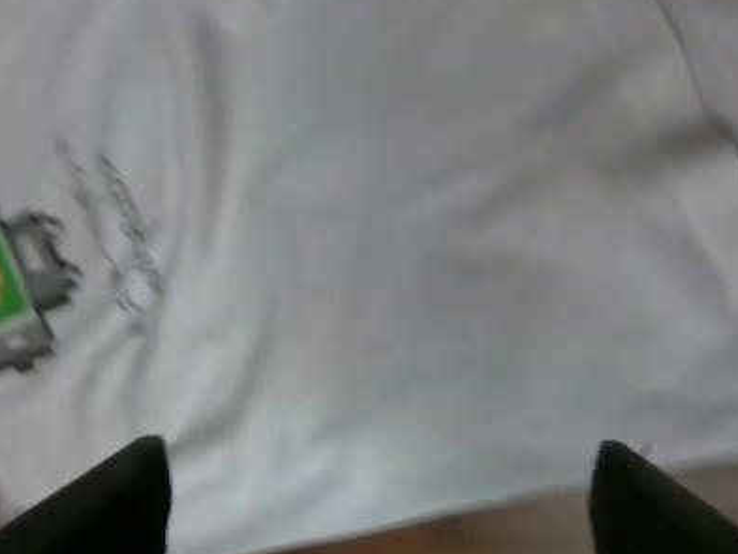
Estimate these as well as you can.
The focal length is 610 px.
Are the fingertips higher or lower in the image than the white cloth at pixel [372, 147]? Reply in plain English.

The fingertips are lower in the image.

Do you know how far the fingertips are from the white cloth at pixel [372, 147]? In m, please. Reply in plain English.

Approximately 0.172m.

